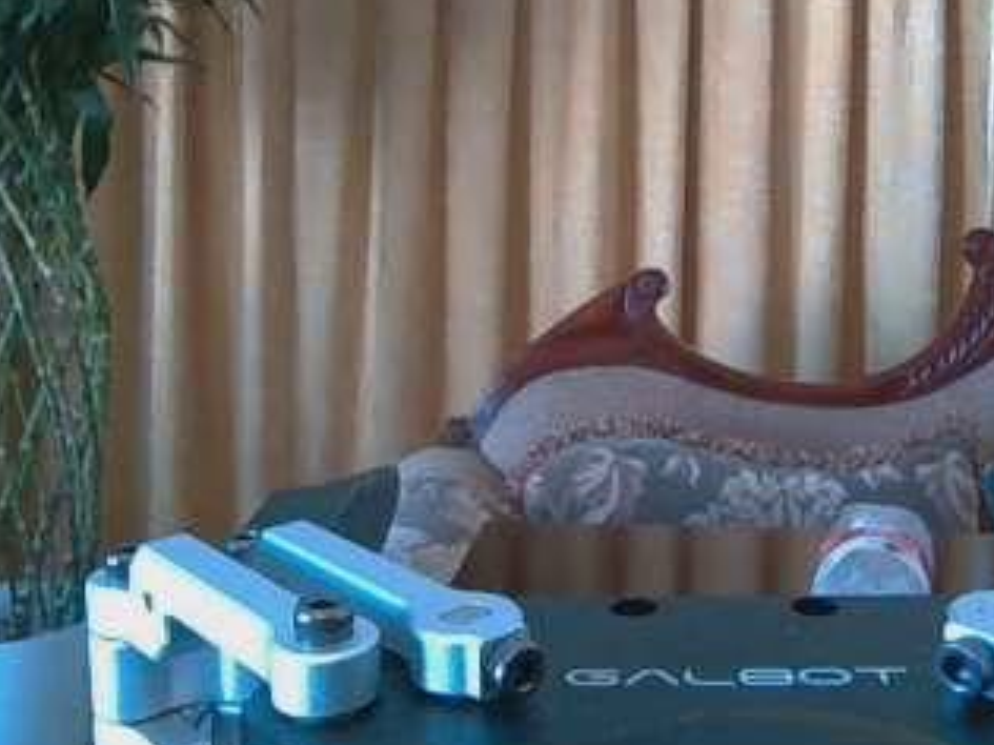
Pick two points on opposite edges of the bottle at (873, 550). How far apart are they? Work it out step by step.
Real span ≈ 6.4 cm
Endpoints: (822, 550), (932, 550)
Span in the image = 932 - 822 = 110 px
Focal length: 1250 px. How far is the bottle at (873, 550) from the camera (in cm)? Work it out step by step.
Distance = focal length · real span / span in the image = 1250 · 6.4 / 110 = 72.7 cm
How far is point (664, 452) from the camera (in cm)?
183.2
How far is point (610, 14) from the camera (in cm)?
260.6
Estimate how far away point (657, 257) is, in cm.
257.3
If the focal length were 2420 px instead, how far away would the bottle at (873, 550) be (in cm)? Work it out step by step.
Distance = focal length · real span / span in the image = 2420 · 6.4 / 110 = 140.8 cm
